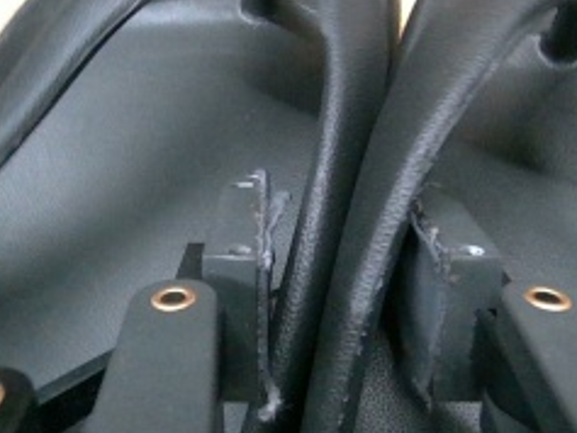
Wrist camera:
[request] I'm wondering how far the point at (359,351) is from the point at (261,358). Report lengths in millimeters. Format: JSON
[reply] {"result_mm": 15}
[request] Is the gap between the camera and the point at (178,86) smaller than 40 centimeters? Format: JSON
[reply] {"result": true}
